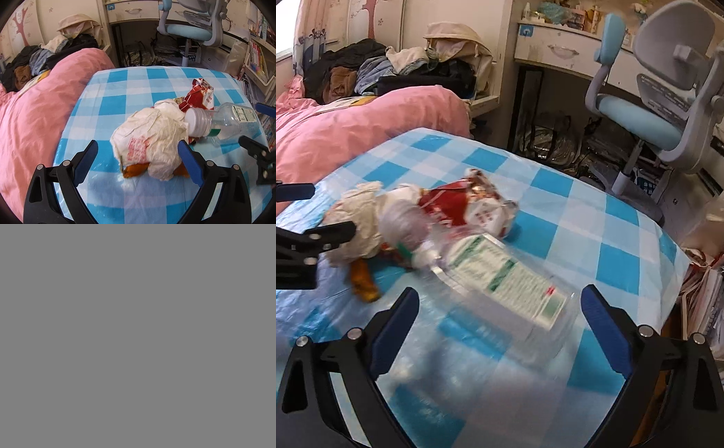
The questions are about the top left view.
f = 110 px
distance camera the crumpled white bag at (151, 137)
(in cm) approximately 11.0 centimeters
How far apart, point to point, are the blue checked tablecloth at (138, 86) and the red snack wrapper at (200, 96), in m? approximately 0.146 meters
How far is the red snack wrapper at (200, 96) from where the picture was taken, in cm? approximately 15.4 centimeters
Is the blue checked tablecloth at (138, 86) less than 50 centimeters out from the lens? yes
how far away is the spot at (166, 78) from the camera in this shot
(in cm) approximately 26.6 centimeters
